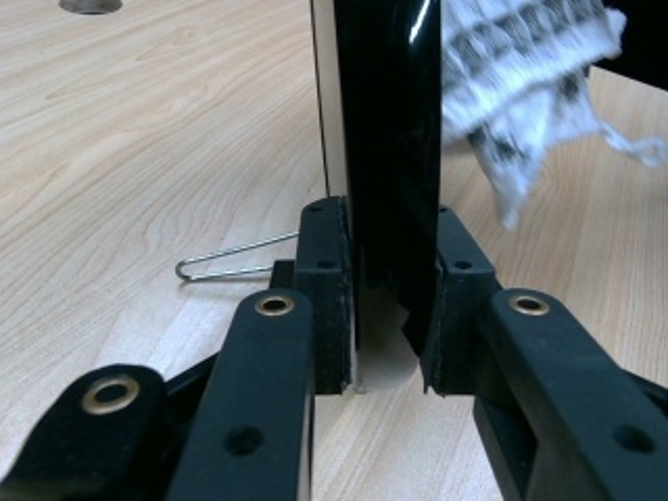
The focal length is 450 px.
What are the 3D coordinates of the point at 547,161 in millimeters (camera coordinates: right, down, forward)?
(154, -64, 323)

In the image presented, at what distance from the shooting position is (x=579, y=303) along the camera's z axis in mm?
234

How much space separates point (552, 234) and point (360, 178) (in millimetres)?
234

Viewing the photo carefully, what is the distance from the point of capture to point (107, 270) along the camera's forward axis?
21.0 cm

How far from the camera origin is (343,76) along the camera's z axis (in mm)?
65

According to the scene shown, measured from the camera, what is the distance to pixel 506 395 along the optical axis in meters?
0.07

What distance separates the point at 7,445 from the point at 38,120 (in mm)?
202

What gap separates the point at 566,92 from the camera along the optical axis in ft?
0.51

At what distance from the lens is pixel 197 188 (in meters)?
0.26

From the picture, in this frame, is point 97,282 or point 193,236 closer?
point 97,282

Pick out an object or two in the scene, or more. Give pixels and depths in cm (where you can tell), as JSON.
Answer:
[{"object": "thin wire clip", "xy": [184, 270]}, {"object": "tabletop", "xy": [57, 157], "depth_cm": 25.7}]

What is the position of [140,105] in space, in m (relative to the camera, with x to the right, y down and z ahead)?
(-0.128, -0.097, 0.303)

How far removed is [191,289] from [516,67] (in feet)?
0.52

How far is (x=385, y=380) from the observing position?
9.5 cm

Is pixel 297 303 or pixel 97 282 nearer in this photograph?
pixel 297 303

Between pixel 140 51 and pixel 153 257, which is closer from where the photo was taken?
pixel 153 257

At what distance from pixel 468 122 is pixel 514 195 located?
0.094 ft

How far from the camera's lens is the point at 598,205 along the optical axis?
295mm
